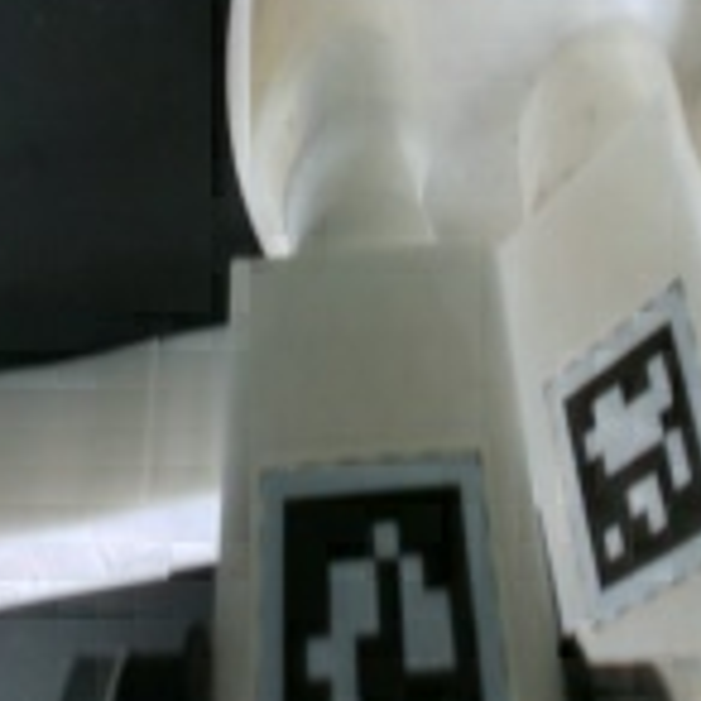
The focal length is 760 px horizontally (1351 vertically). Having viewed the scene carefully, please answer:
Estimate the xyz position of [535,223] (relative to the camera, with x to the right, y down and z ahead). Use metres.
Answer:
(0.036, -0.014, 0.150)

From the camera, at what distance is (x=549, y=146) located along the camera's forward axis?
155 millimetres

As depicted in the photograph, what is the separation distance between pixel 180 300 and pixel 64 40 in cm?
5.3

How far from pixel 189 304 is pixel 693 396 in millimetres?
127

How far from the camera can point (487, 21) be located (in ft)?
0.50

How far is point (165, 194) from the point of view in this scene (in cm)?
18.5

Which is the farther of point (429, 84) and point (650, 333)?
point (429, 84)

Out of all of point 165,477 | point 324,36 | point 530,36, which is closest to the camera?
point 324,36

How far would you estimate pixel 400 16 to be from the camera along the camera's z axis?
14.4 cm

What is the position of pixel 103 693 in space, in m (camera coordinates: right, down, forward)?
(-0.025, 0.020, 0.078)

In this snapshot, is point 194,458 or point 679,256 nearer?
point 679,256

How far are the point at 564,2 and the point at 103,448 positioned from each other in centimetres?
13.0

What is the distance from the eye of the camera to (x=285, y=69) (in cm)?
13.1

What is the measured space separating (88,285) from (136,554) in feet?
0.14

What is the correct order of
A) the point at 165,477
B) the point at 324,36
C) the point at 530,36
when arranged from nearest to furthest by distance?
the point at 324,36 < the point at 530,36 < the point at 165,477

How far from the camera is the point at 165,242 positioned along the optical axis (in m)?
0.19

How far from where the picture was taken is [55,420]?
205 mm

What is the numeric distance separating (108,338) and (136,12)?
0.07 meters

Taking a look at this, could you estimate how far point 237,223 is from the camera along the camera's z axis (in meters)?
0.19

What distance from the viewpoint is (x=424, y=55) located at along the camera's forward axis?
15.4 cm

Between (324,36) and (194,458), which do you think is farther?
(194,458)

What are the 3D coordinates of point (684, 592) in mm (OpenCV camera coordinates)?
(54, 22, 125)

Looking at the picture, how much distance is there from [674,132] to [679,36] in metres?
0.03
